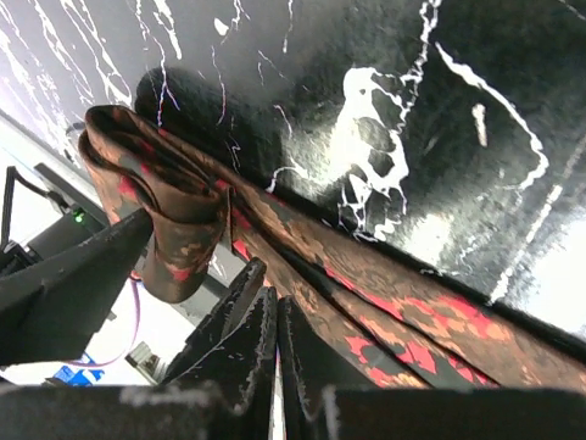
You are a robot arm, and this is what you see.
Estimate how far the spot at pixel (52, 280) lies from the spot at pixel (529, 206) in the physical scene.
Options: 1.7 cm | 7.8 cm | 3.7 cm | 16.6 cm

16.6 cm

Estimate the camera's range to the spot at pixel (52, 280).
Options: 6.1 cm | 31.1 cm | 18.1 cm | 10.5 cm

18.1 cm

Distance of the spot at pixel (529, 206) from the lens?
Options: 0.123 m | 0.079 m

0.123 m

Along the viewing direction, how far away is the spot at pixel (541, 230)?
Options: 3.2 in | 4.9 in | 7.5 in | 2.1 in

4.9 in

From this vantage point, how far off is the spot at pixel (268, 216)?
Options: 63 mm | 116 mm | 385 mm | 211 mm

211 mm

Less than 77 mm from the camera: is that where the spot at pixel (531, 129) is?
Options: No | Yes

No

